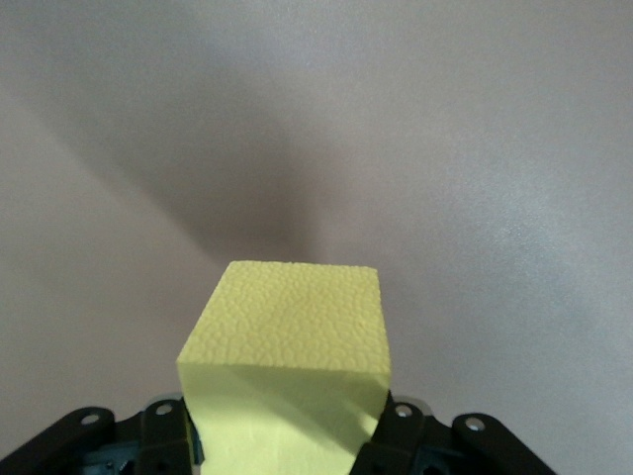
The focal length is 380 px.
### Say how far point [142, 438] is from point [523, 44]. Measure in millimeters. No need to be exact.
219 millimeters

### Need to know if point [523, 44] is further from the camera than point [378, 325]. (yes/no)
yes

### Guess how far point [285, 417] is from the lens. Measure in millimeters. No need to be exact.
109 millimeters

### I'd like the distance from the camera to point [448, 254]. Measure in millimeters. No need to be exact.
225 millimeters

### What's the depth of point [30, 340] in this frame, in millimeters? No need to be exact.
288 millimeters

